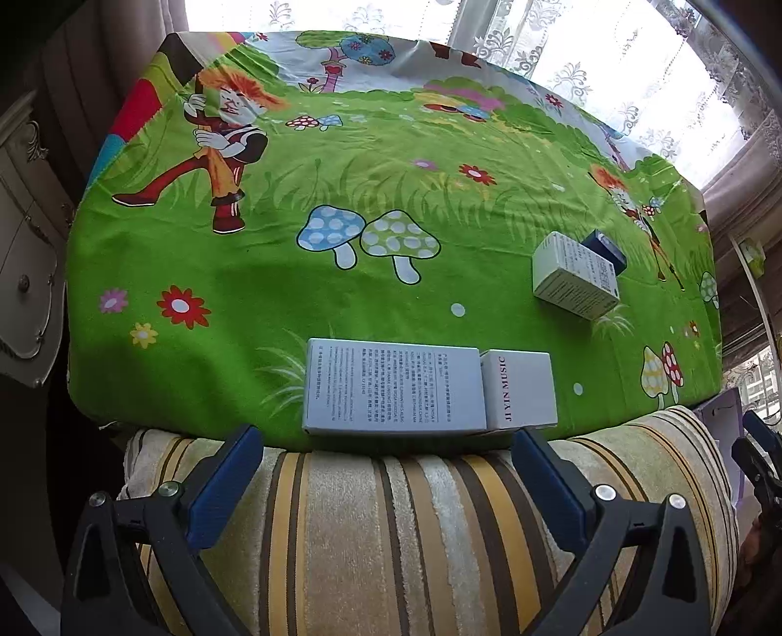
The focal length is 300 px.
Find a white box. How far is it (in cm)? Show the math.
Pixel: (362, 387)
Endpoints: (394, 433), (395, 343)
Span in pixels = √((395 − 394)² + (433 − 343)²) = 90 px
True span ≈ 4.1 cm
Distance = focal length × true span / span in pixels = 300 × 4.1 / 90 = 13.7 cm
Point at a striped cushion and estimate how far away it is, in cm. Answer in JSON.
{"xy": [332, 544], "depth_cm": 9.2}
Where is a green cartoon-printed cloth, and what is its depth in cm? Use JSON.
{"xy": [311, 184], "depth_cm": 22.5}
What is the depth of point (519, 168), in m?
0.299
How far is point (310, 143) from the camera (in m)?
0.252
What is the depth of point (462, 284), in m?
0.207
